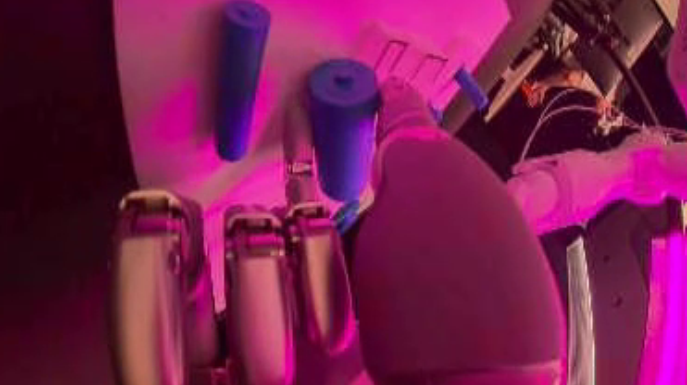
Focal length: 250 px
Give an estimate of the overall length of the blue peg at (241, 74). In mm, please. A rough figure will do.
53 mm.

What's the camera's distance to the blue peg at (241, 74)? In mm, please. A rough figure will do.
74 mm.

